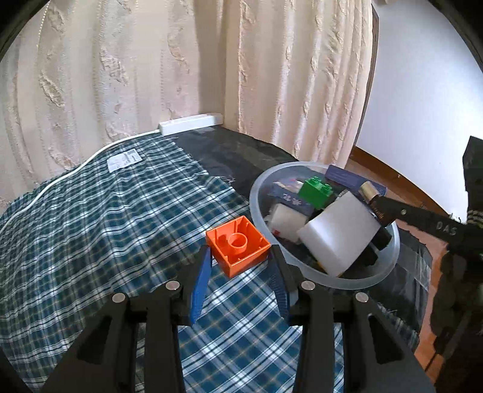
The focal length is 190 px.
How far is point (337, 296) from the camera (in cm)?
6.9
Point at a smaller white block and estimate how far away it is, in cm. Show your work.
Position in the image: (285, 219)
Edges: (280, 237), (293, 209)
Span in the image = sqrt((293 - 280)**2 + (237 - 209)**2) = 31 px
True span ~ 3.5 cm
Depth = focal length * true span / span in the image = 190 * 3.5 / 31 = 21.5 cm
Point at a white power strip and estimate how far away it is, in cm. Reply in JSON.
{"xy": [190, 124], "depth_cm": 46.8}
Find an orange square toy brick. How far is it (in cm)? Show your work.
Position in the image: (238, 246)
Edges: (226, 222), (250, 267)
Span in the image = sqrt((250 - 226)**2 + (267 - 222)**2) = 51 px
True span ~ 3.4 cm
Depth = focal length * true span / span in the image = 190 * 3.4 / 51 = 12.7 cm
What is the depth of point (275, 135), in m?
0.58
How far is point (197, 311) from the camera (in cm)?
7.3
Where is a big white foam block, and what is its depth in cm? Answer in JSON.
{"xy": [338, 239], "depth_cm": 14.8}
